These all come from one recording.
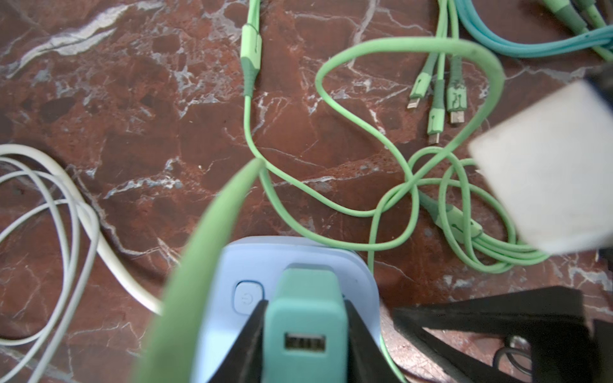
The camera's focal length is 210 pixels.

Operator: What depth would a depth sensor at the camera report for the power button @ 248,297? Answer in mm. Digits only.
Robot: 111
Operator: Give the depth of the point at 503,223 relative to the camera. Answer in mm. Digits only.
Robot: 137
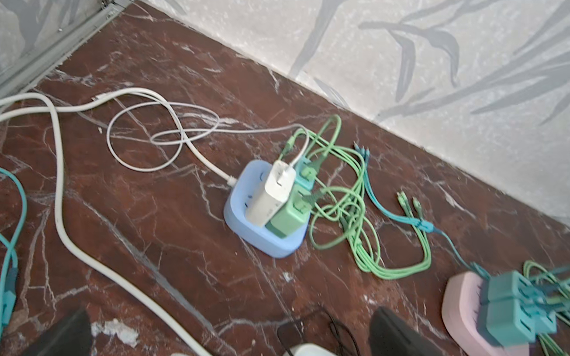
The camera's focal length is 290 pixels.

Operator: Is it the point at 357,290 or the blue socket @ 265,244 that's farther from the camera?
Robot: point at 357,290
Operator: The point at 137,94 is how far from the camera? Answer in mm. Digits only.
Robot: 380
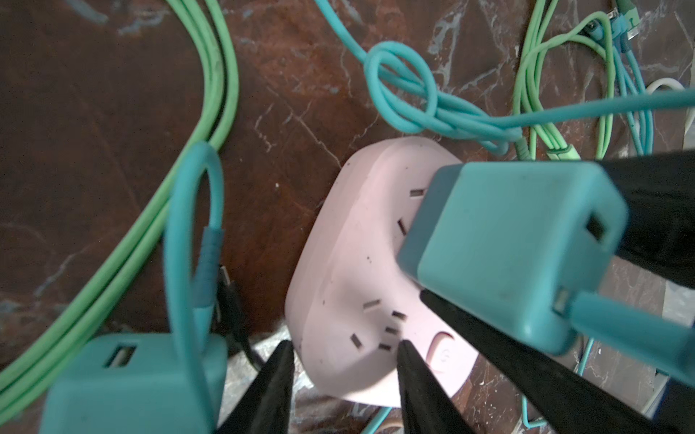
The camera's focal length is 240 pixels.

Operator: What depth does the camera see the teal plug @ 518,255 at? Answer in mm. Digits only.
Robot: 55
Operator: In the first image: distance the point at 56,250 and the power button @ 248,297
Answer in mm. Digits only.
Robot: 149
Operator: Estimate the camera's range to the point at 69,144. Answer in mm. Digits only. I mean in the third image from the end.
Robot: 152
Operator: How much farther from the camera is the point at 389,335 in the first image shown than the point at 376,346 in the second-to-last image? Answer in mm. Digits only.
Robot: 37
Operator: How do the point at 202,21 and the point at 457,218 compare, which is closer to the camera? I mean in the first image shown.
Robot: point at 457,218
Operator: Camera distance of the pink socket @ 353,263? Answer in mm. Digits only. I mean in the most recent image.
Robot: 84
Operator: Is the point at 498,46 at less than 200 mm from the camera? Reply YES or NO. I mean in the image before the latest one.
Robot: NO
